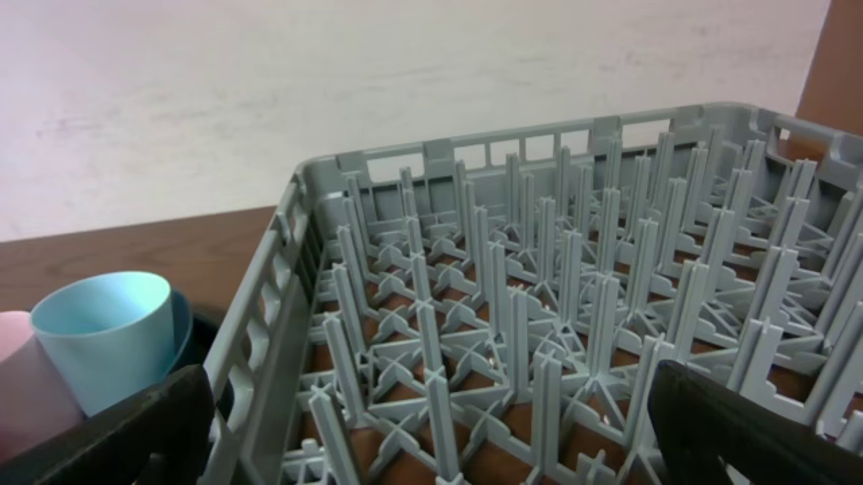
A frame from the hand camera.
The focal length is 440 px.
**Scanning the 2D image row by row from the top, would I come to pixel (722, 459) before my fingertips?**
no

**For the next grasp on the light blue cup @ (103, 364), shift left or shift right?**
left

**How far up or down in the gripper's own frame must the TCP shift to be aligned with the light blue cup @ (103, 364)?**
10.8 cm down

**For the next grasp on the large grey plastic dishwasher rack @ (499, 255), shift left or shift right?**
right

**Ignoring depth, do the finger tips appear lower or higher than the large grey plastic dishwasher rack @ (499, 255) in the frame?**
lower

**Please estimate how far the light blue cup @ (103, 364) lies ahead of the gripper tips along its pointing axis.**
roughly 13.6 cm

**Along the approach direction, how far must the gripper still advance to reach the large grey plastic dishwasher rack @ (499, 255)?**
roughly 20.5 cm

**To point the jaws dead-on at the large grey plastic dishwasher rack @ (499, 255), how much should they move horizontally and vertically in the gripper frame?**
4.9 cm to the right, 6.6 cm down

